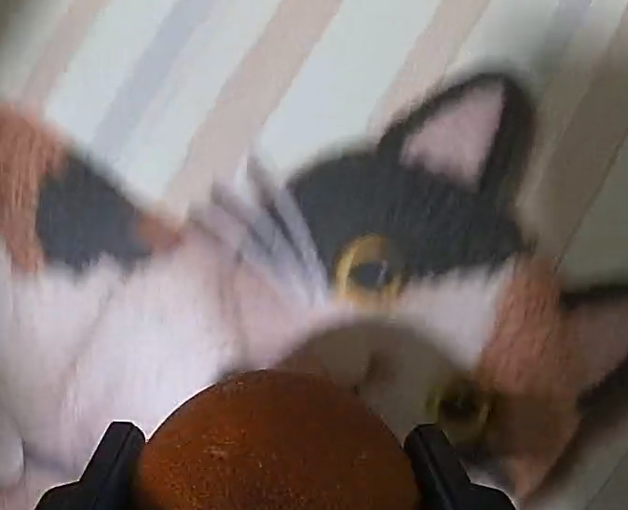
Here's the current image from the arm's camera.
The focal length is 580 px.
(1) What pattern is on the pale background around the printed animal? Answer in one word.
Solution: Stripes
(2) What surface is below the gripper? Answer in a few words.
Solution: A surface with a cat picture
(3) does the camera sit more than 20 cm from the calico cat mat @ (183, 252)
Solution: No.
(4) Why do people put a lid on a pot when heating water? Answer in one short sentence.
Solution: A lid keeps the heat in so the water boils faster.
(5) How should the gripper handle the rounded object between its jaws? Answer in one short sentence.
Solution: Hold it gently but firmly on both sides so it doesn't get squashed or slip.
